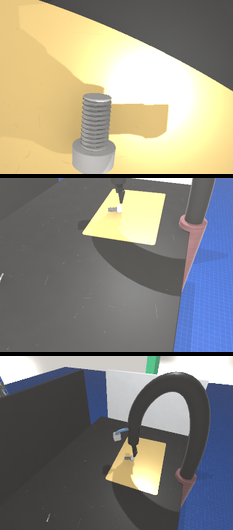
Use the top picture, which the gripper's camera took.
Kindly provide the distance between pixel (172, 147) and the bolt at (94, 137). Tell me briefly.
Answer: Close to 7.3 centimeters.
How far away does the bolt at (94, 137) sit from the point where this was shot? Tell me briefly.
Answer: It's about 13.4 centimeters away.
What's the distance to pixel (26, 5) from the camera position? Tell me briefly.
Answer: Close to 13.5 centimeters.
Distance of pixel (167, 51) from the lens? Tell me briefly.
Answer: Approximately 15.3 centimeters.
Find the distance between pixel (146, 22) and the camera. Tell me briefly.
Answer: Around 14.8 centimeters.
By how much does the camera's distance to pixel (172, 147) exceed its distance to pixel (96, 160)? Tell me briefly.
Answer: by 3.8 centimeters
